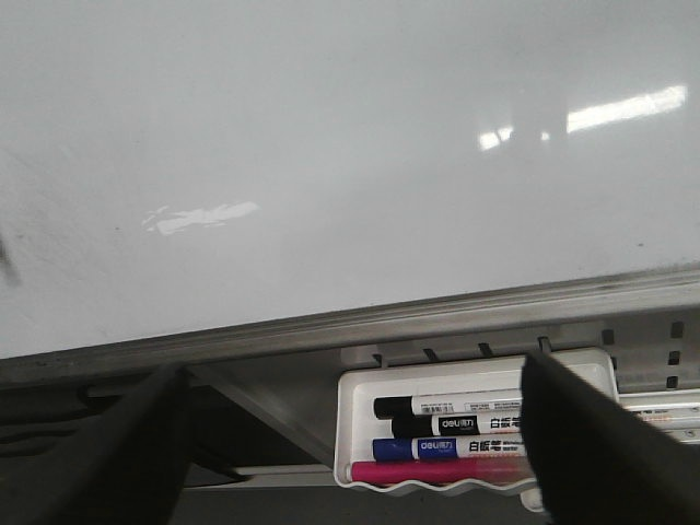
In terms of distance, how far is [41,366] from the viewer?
365 millimetres

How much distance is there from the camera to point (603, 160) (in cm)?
22.7

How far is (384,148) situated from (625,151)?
0.103 metres

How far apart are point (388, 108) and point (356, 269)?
0.269 feet

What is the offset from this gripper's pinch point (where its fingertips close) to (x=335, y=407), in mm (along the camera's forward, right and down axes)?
(382, -18, 114)

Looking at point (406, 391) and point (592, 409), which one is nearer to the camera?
point (592, 409)

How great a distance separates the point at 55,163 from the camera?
317mm

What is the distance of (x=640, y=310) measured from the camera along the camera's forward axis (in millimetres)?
235

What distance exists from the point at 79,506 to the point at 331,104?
21.6 cm

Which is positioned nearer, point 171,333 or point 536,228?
point 536,228

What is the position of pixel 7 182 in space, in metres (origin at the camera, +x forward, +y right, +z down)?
(0.333, -0.214, -0.043)

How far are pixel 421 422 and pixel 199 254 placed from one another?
0.209 m

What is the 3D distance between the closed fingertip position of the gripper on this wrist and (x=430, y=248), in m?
0.152

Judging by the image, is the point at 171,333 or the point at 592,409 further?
the point at 171,333

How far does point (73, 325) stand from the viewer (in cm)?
34.9

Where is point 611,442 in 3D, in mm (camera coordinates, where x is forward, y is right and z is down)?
(78, 37, 27)

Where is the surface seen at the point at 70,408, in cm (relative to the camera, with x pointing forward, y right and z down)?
(54.0, -28.4, 15.7)

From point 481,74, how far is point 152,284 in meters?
0.218

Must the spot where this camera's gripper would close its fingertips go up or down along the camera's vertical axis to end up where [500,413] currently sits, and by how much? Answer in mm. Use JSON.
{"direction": "down", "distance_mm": 83}

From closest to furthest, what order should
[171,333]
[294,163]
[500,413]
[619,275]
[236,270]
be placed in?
[619,275] → [294,163] → [236,270] → [171,333] → [500,413]

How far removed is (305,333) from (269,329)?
0.023 metres

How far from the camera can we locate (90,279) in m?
0.334

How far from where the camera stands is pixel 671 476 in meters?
0.068

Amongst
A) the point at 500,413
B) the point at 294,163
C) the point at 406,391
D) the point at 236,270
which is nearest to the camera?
the point at 294,163

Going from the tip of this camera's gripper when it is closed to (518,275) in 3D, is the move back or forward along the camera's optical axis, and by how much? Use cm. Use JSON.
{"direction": "forward", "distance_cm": 13.4}

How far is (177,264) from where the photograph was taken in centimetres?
31.0

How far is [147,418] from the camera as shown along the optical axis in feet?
0.291
